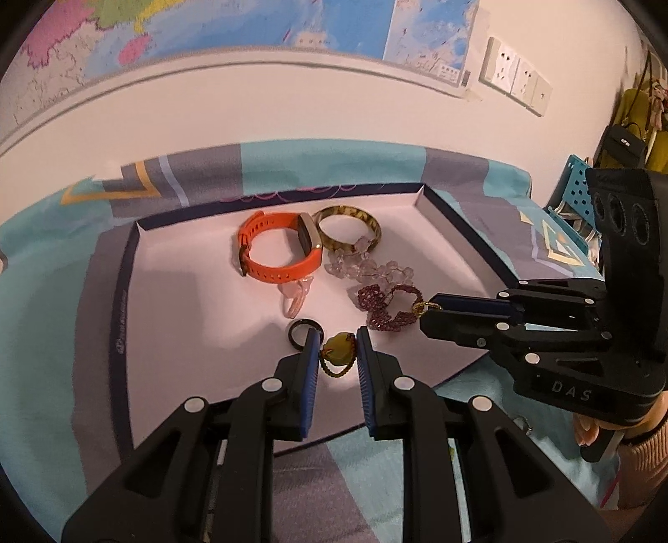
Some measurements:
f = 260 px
Operator: Which is further into the scene, the yellow-green bead near (340, 352) or the spot at (352, 135)?
Robot: spot at (352, 135)
Operator: Is it the white tray near (126, 293) or the orange watch near (275, 251) that's closer to the camera?
Robot: white tray
Operator: Who's farther from the camera here, the spot at (264, 336) or the spot at (181, 221)?
Robot: spot at (181, 221)
Operator: How far does the camera sit from the spot at (504, 143) (centimetres)? Number only.
Robot: 38.9
